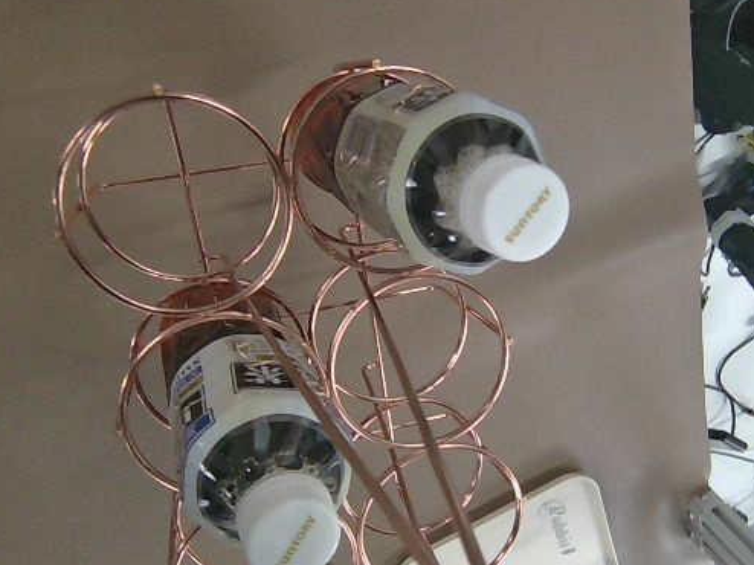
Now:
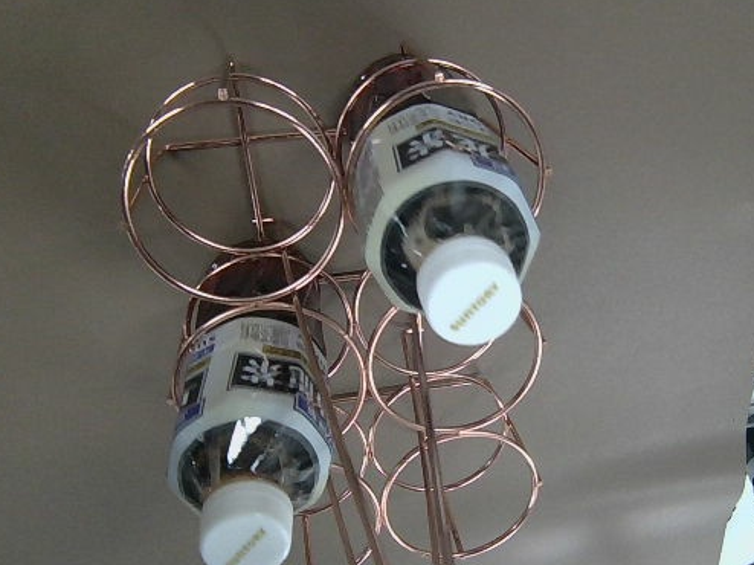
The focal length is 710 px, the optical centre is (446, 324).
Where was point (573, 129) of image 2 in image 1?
out of view
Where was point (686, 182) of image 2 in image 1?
out of view
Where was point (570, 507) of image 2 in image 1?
[545, 285]
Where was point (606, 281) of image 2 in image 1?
[525, 26]
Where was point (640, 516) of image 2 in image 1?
[615, 284]
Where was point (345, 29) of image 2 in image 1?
out of view
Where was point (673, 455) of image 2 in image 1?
[633, 211]
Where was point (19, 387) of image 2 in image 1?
out of view
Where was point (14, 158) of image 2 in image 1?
out of view
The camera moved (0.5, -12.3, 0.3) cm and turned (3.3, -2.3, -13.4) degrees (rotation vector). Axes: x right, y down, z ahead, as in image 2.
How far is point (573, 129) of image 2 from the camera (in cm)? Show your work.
Match in image 1: out of view, so can't triangulate
Estimated depth ≈ 42.0 cm
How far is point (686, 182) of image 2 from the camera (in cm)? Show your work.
Match in image 1: out of view, so can't triangulate
Estimated depth ≈ 45.3 cm
